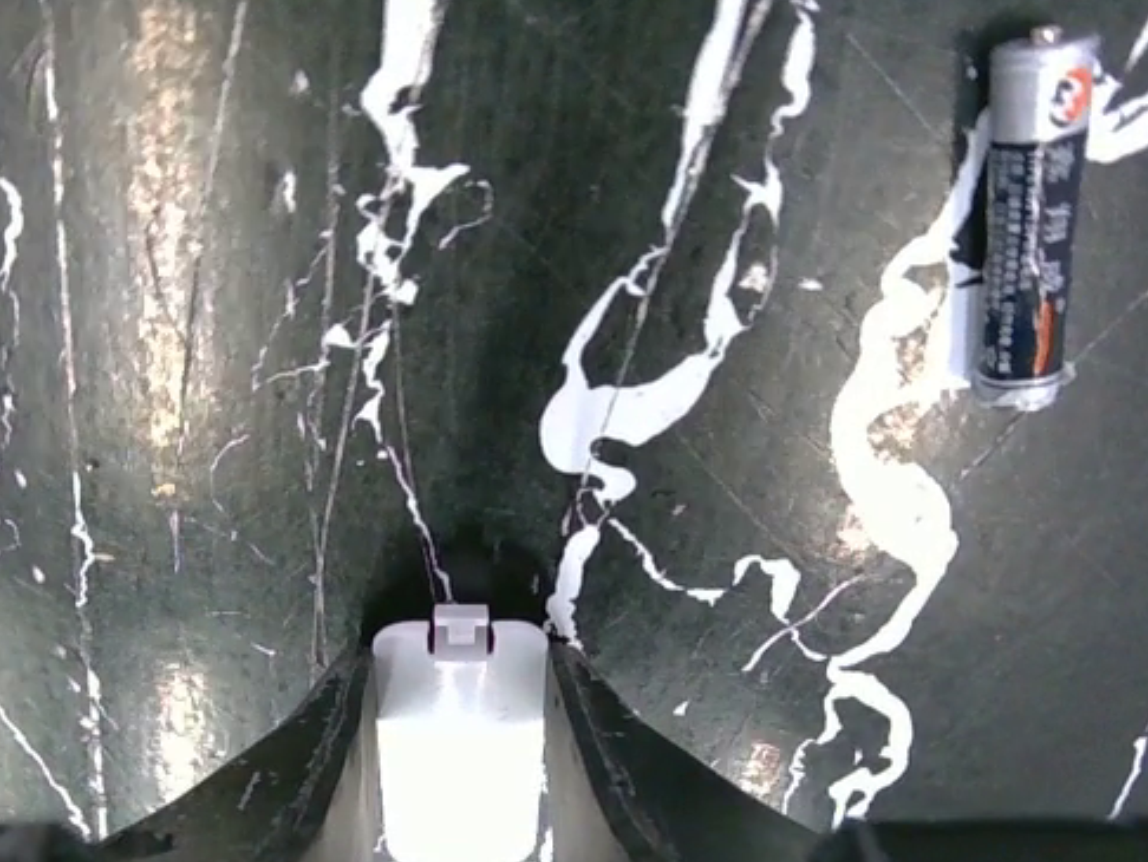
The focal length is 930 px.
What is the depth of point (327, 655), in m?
0.153
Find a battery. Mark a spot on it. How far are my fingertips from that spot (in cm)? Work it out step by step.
Where the fingertips would meet: pixel (475, 671), depth ≈ 14.9 cm
Battery: pixel (1040, 69), depth ≈ 9.8 cm
Ahead = object depth - fingertip depth = 9.8 - 14.9 = -5.1 cm
Right of the fingertips ≈ 6.1 cm
Down from the fingertips ≈ -7.1 cm
Distance = sqrt(ahead^2 + right^2 + down^2) = sqrt((-5.1)^2 + 6.1^2 + (-7.1)^2) = 10.7 cm
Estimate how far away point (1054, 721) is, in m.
0.154
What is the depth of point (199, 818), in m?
0.080
